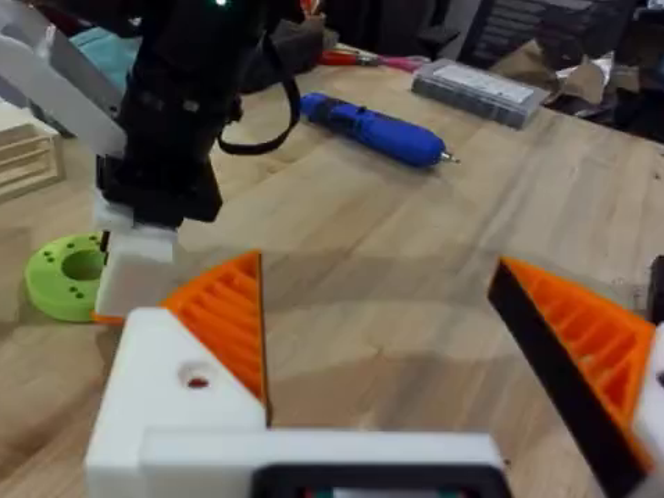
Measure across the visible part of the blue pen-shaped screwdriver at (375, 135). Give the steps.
Real size ≈ 4.6 cm
Opposite edges: (371, 149), (383, 114)
Size in pixels = √((383 - 371)² + (149 - 114)²) = 37 px
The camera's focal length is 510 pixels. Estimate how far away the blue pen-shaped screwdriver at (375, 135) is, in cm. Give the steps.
Distance from the camera = focal length × real size / size in pixels = 510 × 4.6 / 37 = 63.4 cm
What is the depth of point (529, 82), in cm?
146.6
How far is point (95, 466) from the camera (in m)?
0.111
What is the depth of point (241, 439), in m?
0.101
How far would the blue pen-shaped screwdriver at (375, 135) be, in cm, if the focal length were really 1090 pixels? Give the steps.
Distance from the camera = focal length × real size / size in pixels = 1090 × 4.6 / 37 = 135.5 cm
